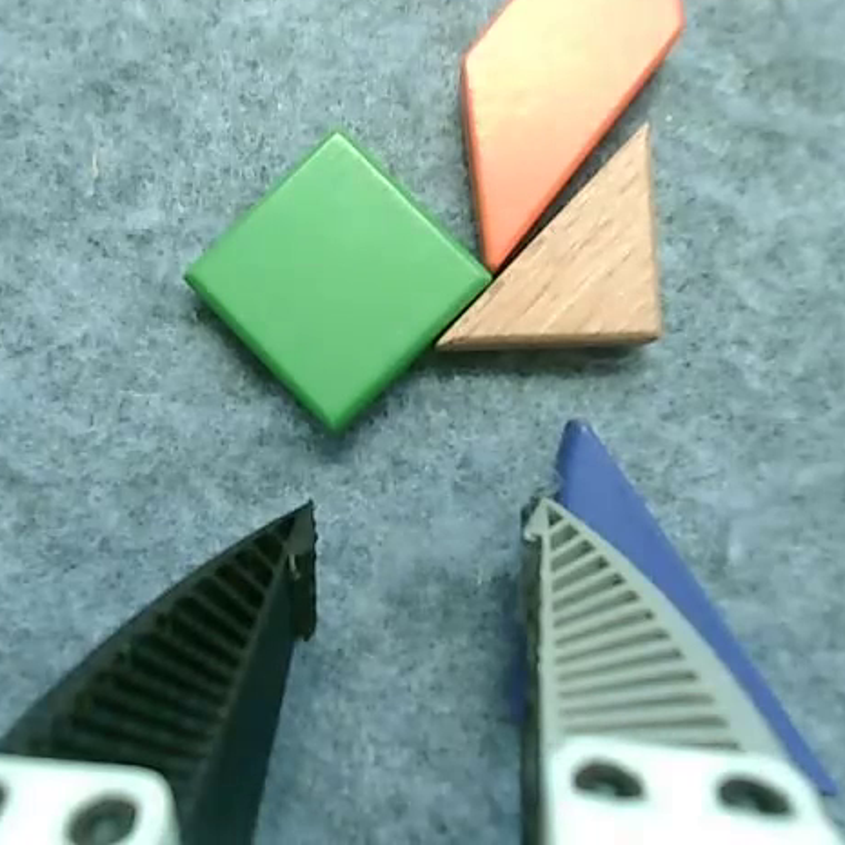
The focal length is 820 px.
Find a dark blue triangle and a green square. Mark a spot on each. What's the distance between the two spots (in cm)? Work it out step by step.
Dark blue triangle: at (626, 520), depth ≈ 12.3 cm
Green square: at (337, 275), depth ≈ 12.8 cm
Offset across the image ≈ 5.7 cm
Depth offset = 12.8 - 12.3 = 0.5 cm
Total distance = sqrt(offset across the image^2 + depth offset^2) = sqrt(5.7^2 + 0.5^2) = 5.7 cm
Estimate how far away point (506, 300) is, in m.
0.127
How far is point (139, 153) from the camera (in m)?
0.140
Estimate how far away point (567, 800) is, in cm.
6.9
